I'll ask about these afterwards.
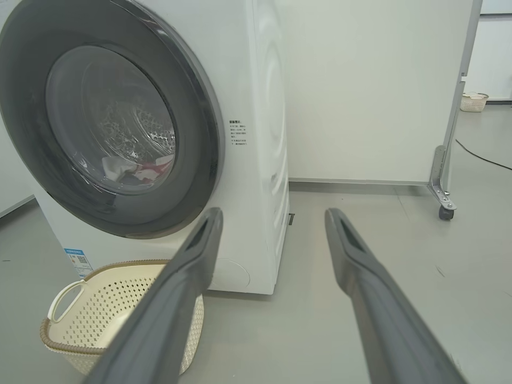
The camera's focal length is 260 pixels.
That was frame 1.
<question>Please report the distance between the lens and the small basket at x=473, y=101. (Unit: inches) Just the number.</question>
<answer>81.9</answer>
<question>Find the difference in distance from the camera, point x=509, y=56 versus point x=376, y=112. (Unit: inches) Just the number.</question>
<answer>47.1</answer>
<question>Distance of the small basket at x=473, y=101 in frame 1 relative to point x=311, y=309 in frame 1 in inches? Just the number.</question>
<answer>96.3</answer>
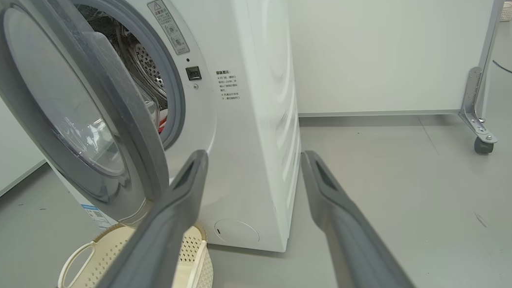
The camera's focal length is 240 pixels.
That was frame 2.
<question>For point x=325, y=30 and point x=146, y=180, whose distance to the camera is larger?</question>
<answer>point x=325, y=30</answer>
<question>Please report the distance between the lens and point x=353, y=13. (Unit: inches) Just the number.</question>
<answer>28.4</answer>
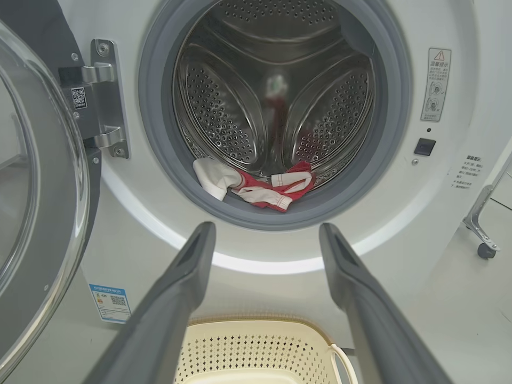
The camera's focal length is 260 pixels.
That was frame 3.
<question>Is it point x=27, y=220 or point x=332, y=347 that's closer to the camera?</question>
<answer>point x=27, y=220</answer>
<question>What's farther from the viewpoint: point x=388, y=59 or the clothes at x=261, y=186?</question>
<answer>clothes at x=261, y=186</answer>
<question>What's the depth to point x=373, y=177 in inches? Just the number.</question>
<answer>13.1</answer>
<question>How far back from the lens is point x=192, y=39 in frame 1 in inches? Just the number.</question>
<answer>15.3</answer>
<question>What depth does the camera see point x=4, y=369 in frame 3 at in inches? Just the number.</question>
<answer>6.1</answer>
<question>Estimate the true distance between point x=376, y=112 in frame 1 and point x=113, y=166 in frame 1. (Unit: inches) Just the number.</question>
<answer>32.7</answer>
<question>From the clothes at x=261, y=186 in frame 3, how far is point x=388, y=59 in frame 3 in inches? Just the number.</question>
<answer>9.7</answer>
